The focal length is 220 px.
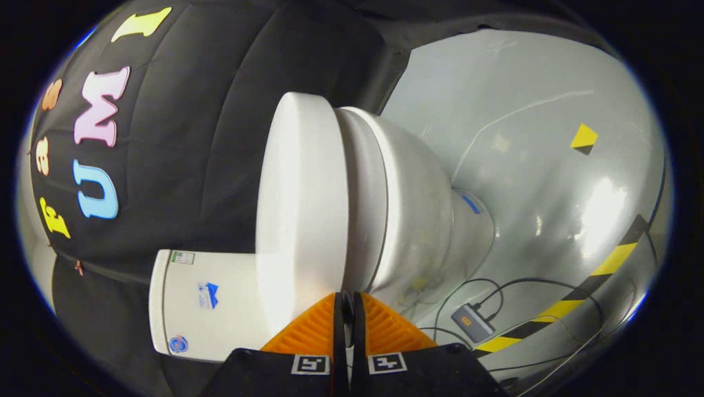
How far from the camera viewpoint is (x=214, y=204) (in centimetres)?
77.8

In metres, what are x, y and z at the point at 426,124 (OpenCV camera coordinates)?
(0.214, -0.244, 0.594)

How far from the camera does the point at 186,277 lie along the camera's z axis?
0.382m

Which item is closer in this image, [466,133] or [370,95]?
[466,133]

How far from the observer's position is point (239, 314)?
1.189 ft

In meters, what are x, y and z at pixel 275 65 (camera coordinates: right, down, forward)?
(-0.241, -0.491, 0.573)

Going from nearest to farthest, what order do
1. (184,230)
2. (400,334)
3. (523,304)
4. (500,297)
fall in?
(400,334) → (523,304) → (500,297) → (184,230)

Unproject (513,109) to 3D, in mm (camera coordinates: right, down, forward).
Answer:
(347, -220, 353)

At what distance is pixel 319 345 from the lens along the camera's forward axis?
0.082 meters

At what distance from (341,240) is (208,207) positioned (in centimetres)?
85.6

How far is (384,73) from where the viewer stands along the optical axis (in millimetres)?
734

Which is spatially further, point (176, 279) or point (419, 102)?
point (419, 102)

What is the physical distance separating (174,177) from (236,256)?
0.467m

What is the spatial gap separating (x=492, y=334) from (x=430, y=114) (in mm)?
634

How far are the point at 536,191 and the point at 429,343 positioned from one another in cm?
38.9

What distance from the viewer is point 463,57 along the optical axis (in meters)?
0.463

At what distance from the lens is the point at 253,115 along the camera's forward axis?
2.136 feet

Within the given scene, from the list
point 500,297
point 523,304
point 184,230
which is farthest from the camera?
point 184,230

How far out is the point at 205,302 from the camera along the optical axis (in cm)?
35.3

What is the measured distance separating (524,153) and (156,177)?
1.088m

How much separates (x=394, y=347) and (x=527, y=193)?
400 millimetres

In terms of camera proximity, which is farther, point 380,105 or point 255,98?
point 380,105

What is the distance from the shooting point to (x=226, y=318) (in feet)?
1.117
